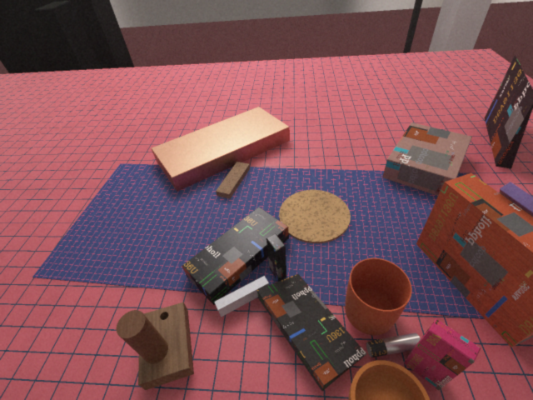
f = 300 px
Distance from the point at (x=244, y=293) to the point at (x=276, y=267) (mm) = 46 mm
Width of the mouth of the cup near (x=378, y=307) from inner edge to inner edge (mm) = 53 mm
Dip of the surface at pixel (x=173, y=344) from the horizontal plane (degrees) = 0 deg
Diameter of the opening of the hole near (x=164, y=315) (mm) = 9 mm
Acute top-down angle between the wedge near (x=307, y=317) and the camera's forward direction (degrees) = 29 deg
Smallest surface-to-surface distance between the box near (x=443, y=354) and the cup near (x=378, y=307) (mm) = 24 mm
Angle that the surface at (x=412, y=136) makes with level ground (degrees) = 0 deg
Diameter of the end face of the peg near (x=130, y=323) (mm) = 23 mm
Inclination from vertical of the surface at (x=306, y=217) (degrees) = 90 deg
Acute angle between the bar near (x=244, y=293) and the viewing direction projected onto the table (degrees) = 65 deg
